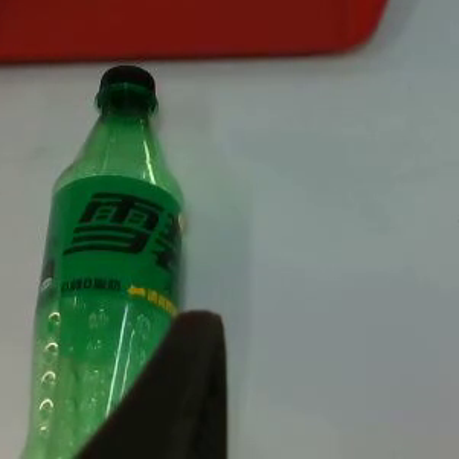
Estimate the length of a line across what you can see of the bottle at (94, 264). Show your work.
Real size ≈ 5.6 cm
Endpoints: (45, 258), (176, 276)
Apparent size = √((176 − 45)² + (276 − 258)²) = 132 px
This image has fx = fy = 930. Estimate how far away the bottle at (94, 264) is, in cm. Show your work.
Depth = focal length × real size ÷ apparent size = 930 × 5.6 ÷ 132 = 39.5 cm
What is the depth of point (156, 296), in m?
0.385
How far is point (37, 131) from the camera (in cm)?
50.6
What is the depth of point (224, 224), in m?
0.461
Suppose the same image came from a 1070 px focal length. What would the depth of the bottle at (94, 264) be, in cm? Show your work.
Depth = focal length × real size ÷ apparent size = 1070 × 5.6 ÷ 132 = 45.4 cm
